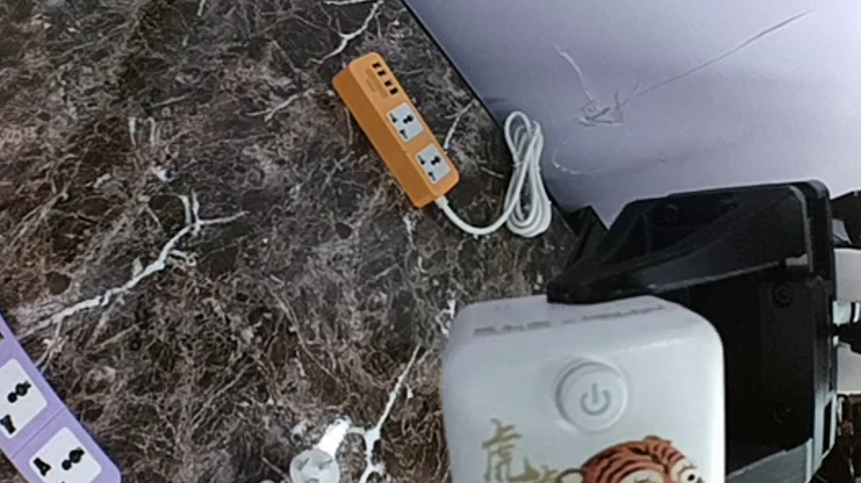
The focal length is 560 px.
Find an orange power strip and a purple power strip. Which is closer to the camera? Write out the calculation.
Orange power strip: at (369, 89), depth ≈ 50.8 cm
Purple power strip: at (41, 437), depth ≈ 22.8 cm
Compare the depths: 22.8 < 50.8
Answer: purple power strip
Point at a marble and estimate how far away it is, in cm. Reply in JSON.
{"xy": [228, 287], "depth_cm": 38.2}
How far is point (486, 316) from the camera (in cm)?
12.2
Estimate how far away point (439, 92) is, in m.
0.64
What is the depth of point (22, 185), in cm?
27.4
